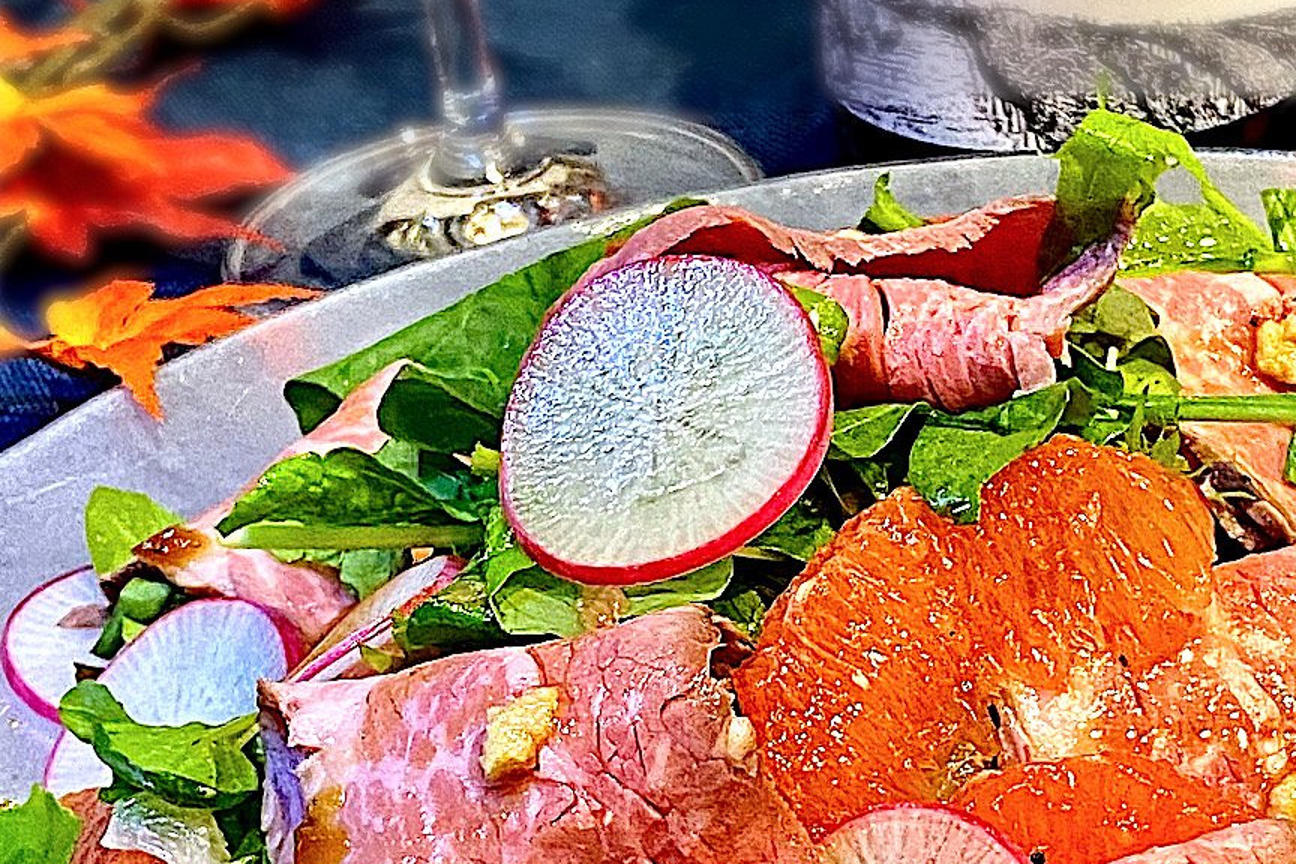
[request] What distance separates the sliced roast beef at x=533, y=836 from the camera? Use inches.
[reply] 17.1 inches
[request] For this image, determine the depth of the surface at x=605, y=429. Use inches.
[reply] 17.8 inches
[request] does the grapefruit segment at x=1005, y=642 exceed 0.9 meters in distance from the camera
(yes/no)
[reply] no
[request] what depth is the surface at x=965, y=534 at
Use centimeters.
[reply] 44.7 centimeters
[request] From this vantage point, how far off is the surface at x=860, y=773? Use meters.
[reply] 0.434 meters
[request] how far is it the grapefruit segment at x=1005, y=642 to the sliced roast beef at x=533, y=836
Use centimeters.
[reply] 5.7 centimeters
